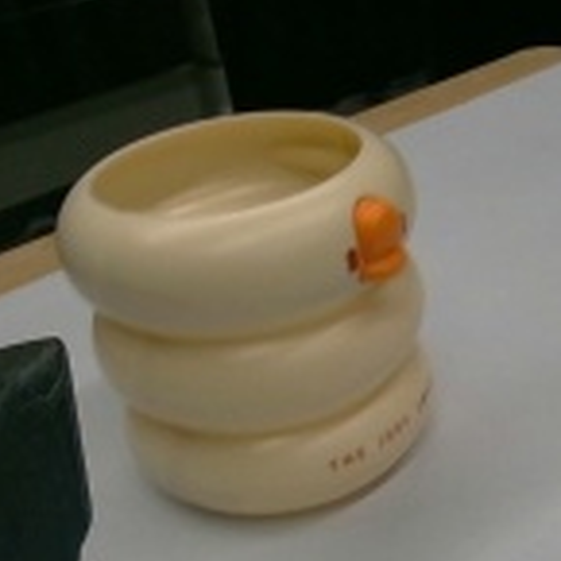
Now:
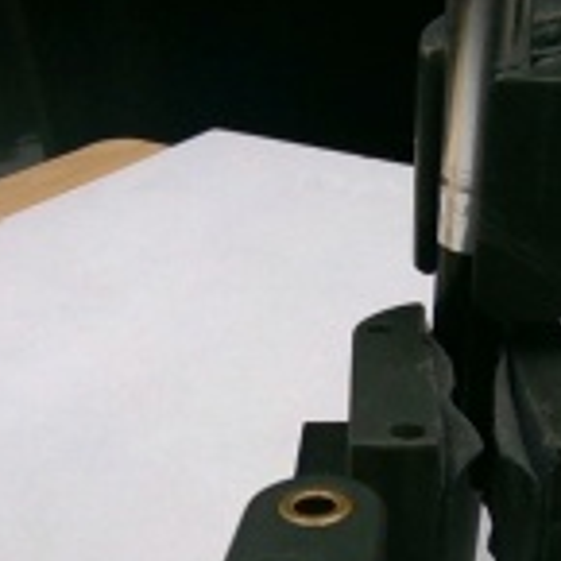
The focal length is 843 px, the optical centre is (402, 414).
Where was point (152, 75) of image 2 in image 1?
[537, 5]
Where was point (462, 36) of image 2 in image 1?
out of view
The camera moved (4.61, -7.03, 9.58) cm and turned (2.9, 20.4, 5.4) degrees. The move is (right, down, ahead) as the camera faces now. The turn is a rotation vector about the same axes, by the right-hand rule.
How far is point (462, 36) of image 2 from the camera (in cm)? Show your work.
Match in image 1: out of view, so can't triangulate
Depth ≈ 8.6 cm
